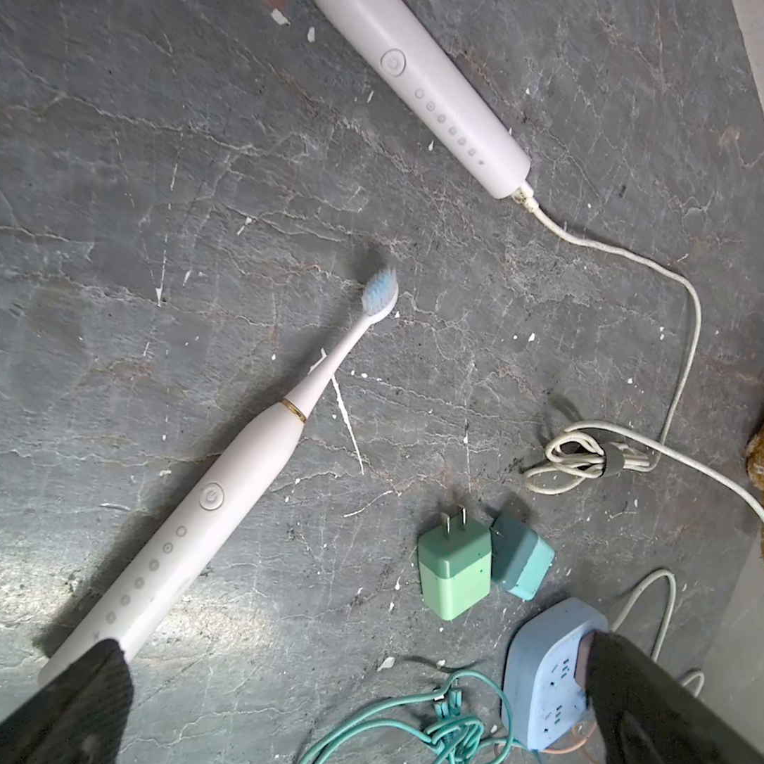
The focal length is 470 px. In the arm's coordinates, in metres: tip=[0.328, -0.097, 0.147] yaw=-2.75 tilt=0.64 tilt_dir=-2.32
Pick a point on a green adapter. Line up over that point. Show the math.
Green adapter: pixel (454, 546)
Spot straight below the gripper: (193, 477)
Offset right in the image ≈ 0.141 m
Offset up in the image ≈ -0.067 m
Image right, in the arm's axes = (cos(yaw), sin(yaw)) = (cos(-2.75), sin(-2.75)) = (-0.924, -0.382)
Image up, in the arm's axes = (-sin(yaw), cos(yaw)) = (0.382, -0.924)
Move = offset right × image right + offset up × image up = 0.141 × (-0.924, -0.382) + (-0.067) × (0.382, -0.924) = (-0.156, 0.008) m
Target = tip + move = (0.328, -0.097) + (-0.156, 0.008) = (0.172, -0.089) m
Distance to move = √((-0.156)² + 0.008²) = 0.156 m
Lined up to begin with (within 0.02 m)? 0.156 ≥ 0.02, so no
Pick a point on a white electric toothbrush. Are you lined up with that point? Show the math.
White electric toothbrush: pixel (191, 535)
Spot straight below the gripper: (193, 477)
Offset right in the image ≈ -0.004 m
Offset up in the image ≈ -0.019 m
Image right, in the arm's axes = (cos(yaw), sin(yaw)) = (cos(-2.75), sin(-2.75)) = (-0.924, -0.382)
Image up, in the arm's axes = (-sin(yaw), cos(yaw)) = (0.382, -0.924)
Move = offset right × image right + offset up × image up = -0.004 × (-0.924, -0.382) + (-0.019) × (0.382, -0.924) = (-0.004, 0.019) m
Target = tip + move = (0.328, -0.097) + (-0.004, 0.019) = (0.324, -0.078) m
Distance to move = √((-0.004)² + 0.019²) = 0.019 m
Lined up (within 0.02 m)? 0.019 < 0.02, so yes
